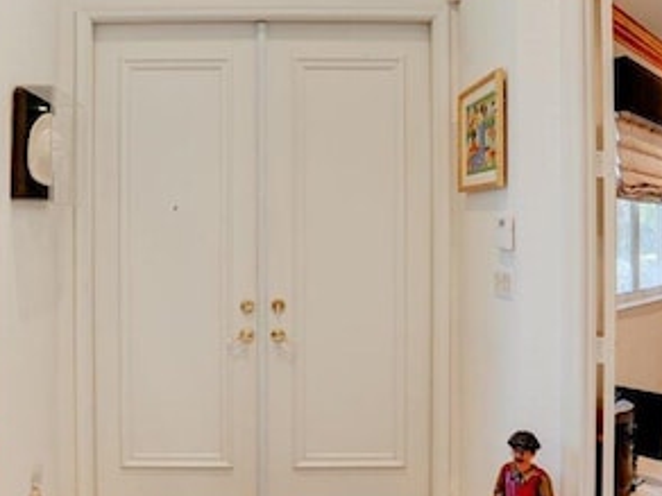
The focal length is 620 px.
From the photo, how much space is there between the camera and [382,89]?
9.30ft

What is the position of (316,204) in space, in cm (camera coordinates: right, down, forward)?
(-8, -20, 282)

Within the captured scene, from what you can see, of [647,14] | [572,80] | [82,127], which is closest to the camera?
[572,80]

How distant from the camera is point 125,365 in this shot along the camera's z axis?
276cm

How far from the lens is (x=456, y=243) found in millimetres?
2833

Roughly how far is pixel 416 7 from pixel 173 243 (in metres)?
1.51

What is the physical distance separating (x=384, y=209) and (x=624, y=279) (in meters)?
3.13

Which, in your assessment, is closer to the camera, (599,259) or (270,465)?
(599,259)

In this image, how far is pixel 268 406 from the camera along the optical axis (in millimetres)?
2815

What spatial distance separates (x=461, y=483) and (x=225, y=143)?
6.02ft

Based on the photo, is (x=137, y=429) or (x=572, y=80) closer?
(x=572, y=80)

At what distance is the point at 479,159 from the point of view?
2483mm

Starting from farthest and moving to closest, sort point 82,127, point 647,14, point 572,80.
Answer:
point 647,14 > point 82,127 > point 572,80

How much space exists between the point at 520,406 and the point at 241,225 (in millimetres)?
1360

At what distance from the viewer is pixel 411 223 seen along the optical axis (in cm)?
285

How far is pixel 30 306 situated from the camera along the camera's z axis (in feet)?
7.65

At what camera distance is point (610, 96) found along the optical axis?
85.4 inches

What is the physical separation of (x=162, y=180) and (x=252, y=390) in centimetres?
104

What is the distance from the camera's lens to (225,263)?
9.15 feet

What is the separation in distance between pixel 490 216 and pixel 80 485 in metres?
2.12

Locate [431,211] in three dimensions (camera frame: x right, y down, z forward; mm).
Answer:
(435, -165, 2852)

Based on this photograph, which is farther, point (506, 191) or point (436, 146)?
point (436, 146)

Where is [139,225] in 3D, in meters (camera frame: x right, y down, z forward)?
(-0.88, -0.10, 2.74)
